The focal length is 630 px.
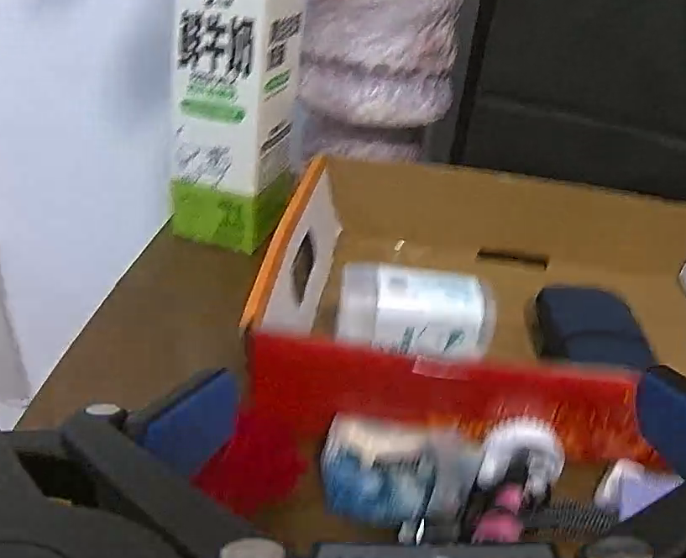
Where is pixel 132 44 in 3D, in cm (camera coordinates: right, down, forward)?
(-22.6, -23.5, 59.4)

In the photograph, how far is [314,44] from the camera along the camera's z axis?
0.449 meters

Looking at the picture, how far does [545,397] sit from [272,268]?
0.500 ft

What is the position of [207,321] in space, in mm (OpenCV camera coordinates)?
(-88, 28, 400)

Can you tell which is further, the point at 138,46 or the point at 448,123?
the point at 138,46

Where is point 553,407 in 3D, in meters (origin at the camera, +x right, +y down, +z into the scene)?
(0.099, 0.064, 0.286)

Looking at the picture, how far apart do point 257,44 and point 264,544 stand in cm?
37.1

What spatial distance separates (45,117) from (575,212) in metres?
0.579

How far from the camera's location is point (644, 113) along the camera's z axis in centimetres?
43.9

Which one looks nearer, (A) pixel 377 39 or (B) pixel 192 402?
(B) pixel 192 402

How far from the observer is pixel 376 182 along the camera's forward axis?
0.482 meters

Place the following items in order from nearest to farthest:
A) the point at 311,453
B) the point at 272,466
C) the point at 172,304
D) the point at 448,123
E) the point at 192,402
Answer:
the point at 192,402 → the point at 272,466 → the point at 311,453 → the point at 172,304 → the point at 448,123

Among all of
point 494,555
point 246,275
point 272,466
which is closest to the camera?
point 494,555

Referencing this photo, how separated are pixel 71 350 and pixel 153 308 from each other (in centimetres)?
6.5

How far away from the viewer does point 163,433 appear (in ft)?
0.364

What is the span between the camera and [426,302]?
0.323 meters

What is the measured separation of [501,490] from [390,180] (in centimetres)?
27.3

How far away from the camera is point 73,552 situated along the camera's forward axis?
60mm

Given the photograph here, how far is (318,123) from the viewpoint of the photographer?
491 mm

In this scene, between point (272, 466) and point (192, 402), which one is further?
point (272, 466)

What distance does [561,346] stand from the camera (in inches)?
14.38

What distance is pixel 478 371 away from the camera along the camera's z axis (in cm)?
27.8

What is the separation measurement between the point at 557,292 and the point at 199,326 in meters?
0.241
